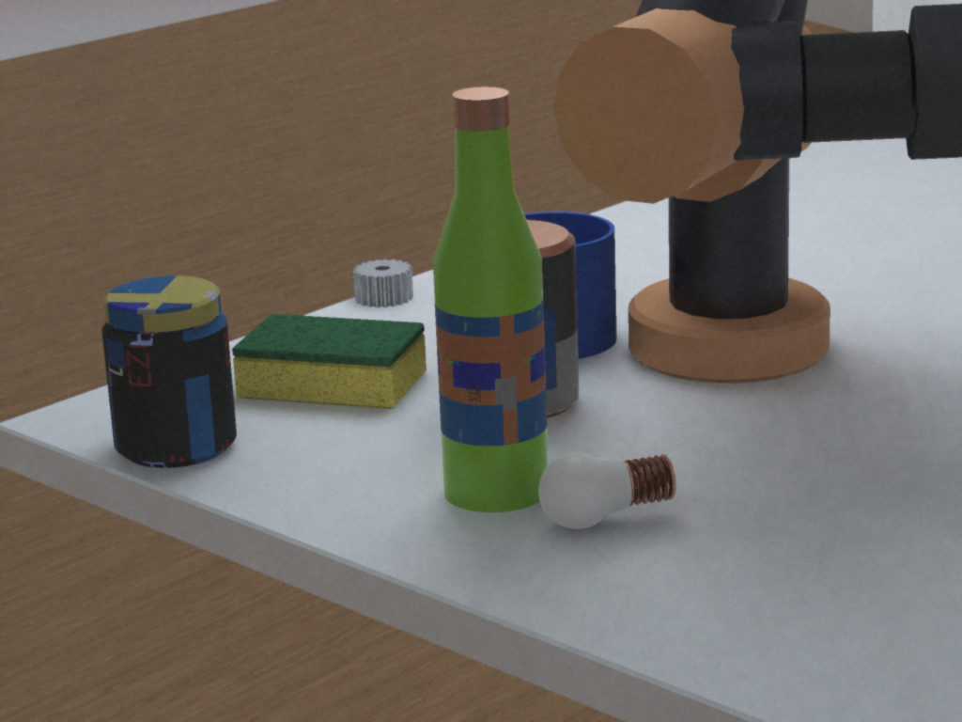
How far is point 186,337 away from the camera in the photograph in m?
1.25

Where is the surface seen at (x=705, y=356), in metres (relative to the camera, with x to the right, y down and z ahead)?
(0.143, -0.003, 1.364)

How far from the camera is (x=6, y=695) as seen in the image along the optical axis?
269.3 centimetres

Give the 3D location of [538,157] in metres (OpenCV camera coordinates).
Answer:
(0.137, -0.482, 5.082)

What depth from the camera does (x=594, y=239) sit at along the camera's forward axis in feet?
4.81

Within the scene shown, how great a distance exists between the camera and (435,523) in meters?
1.19

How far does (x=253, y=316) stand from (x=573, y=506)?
116.20 inches

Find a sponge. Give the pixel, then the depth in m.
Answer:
[330, 360], 1.350 m

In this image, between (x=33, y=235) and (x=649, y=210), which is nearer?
(x=649, y=210)

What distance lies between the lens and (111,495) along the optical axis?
1.28m

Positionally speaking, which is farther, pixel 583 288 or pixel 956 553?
pixel 583 288

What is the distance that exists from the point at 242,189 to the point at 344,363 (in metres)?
3.62

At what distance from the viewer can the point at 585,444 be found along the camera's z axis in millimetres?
1284

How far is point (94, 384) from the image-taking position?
373.7 cm

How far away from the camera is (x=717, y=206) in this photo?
1357mm

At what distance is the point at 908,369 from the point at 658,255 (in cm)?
30.2

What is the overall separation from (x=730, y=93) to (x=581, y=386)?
260mm

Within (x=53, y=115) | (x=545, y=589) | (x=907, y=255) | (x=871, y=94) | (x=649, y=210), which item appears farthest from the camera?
(x=53, y=115)

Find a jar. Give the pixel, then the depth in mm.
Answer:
[168,371], 1248 mm
